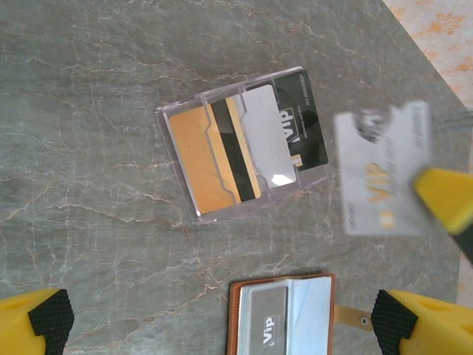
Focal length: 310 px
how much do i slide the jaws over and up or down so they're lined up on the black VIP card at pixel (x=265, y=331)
Right by 4.4 cm, then down by 19.2 cm
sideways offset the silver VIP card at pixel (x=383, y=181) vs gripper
Right by 10.7 cm
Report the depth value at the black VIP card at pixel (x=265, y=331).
Roughly 31.0 cm
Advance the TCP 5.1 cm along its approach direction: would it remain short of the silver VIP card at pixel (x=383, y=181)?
Yes
